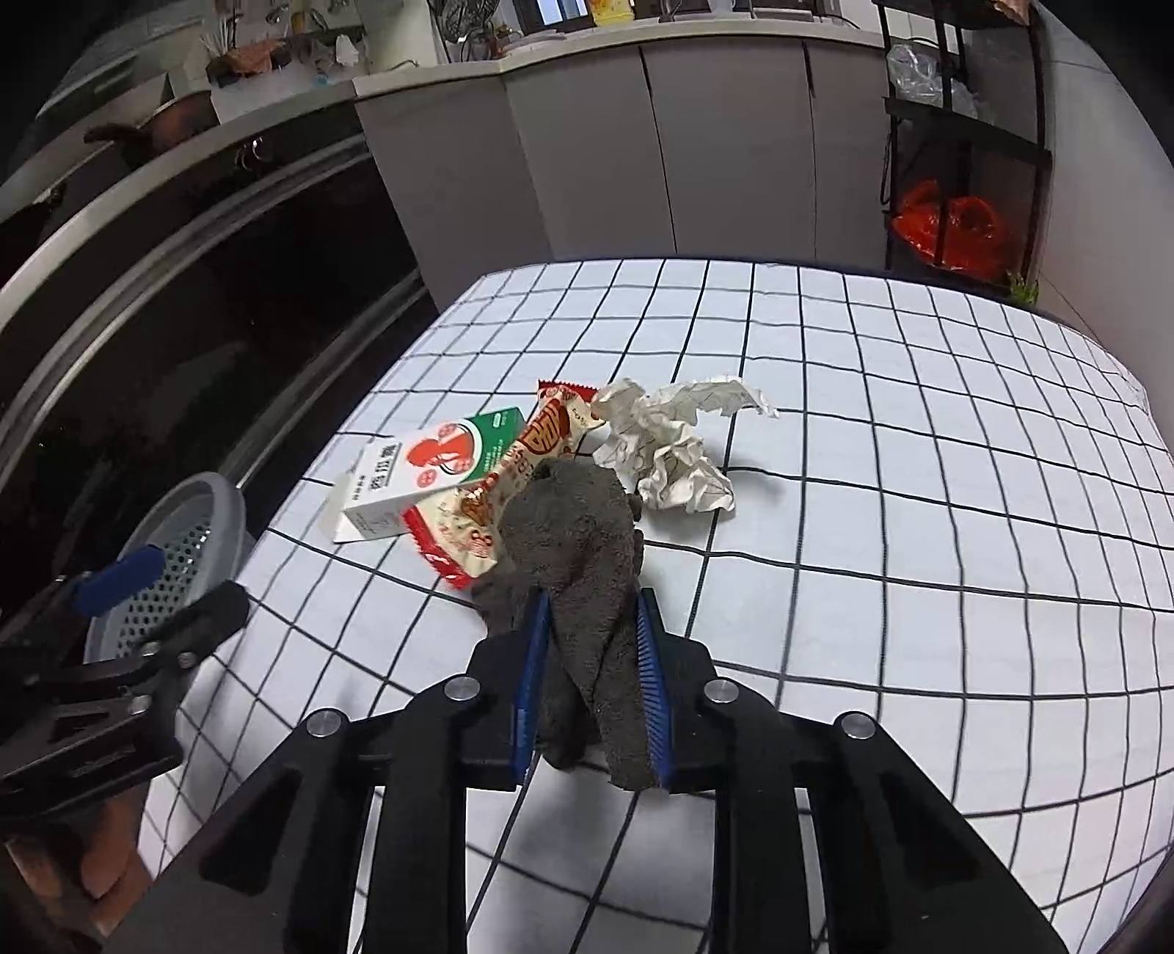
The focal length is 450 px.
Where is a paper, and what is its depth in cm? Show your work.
Position in the image: (654, 445)
Edge pixels: (684, 383), (687, 511)
Size in pixels = √((687 − 684)² + (511 − 383)²) = 128 px
Real size ≈ 5.3 cm
Distance from the camera = focal length × real size / size in pixels = 450 × 5.3 / 128 = 18.6 cm
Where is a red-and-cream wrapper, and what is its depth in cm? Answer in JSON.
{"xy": [454, 525], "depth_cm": 17.5}
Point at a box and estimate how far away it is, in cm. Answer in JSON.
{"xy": [397, 472], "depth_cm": 22.0}
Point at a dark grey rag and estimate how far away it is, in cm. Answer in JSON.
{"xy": [572, 541], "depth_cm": 11.8}
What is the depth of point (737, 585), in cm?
17.1
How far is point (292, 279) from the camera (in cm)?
48.7
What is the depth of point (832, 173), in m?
0.690
